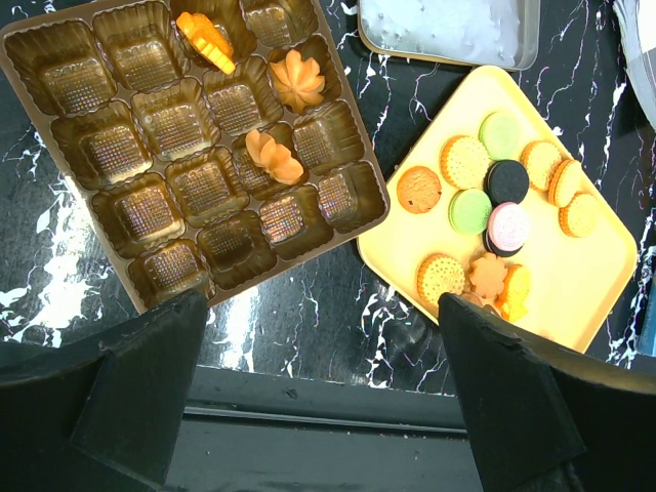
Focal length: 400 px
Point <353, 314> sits 0.35 meters from the camera.
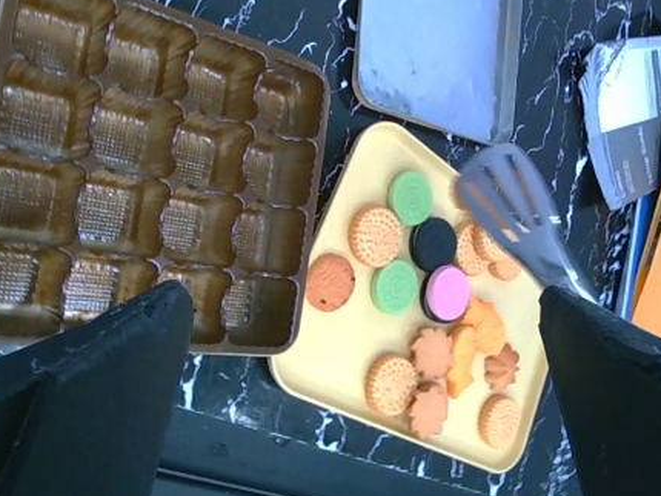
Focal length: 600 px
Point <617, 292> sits 0.68 meters from the camera.
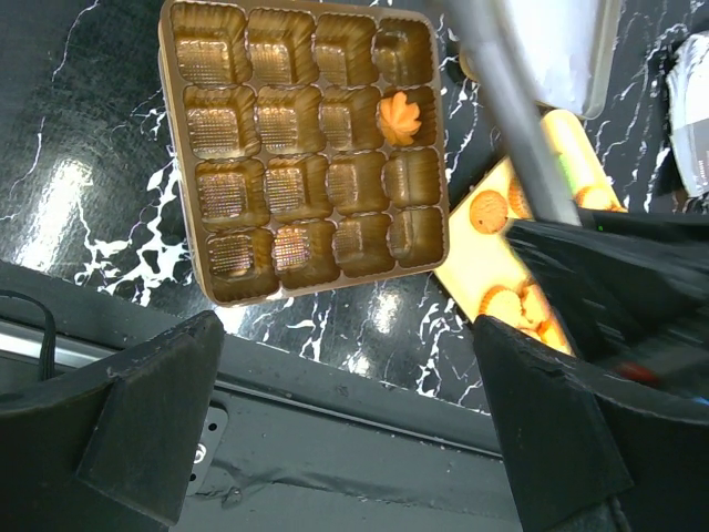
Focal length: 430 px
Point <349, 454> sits 0.38 meters from the camera.
